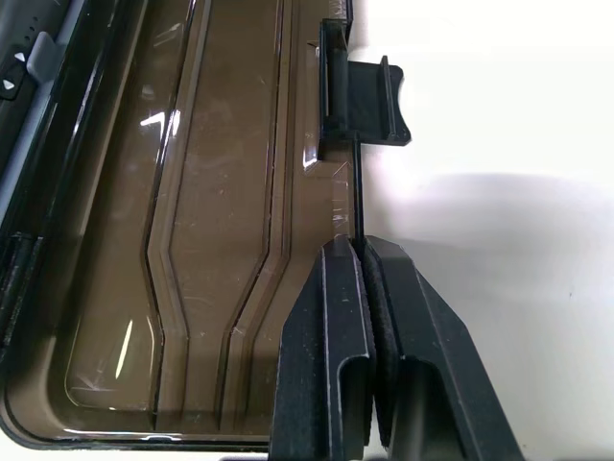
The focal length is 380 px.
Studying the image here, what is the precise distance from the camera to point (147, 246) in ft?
0.336

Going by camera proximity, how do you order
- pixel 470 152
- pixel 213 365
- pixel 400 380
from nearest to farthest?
pixel 400 380, pixel 213 365, pixel 470 152

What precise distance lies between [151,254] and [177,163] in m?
0.029

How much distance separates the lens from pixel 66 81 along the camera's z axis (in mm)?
116

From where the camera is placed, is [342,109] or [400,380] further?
[342,109]

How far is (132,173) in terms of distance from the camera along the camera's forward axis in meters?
0.112

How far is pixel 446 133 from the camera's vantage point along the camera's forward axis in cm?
12.9

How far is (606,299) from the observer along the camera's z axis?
0.107 m

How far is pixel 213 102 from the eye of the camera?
12.2 cm

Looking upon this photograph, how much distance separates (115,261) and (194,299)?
25 mm

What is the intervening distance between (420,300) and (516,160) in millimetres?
85

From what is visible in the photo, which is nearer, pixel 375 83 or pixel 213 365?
pixel 213 365

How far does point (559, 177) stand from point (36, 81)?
0.545 ft

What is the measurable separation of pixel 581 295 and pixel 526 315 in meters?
0.019

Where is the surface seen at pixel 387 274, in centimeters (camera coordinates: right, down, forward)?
(1.6, 0.8, 7.2)

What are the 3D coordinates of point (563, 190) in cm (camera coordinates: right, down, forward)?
(8.4, -1.3, 12.1)

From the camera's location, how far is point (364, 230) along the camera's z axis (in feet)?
0.362

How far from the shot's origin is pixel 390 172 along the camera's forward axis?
12.2cm

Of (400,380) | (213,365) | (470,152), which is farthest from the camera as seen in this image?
(470,152)

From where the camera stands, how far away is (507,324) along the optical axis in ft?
0.337

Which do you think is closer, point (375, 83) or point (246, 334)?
point (246, 334)

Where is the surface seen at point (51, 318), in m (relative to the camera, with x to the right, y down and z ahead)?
(-0.063, 0.022, 0.094)

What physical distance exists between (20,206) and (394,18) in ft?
0.474
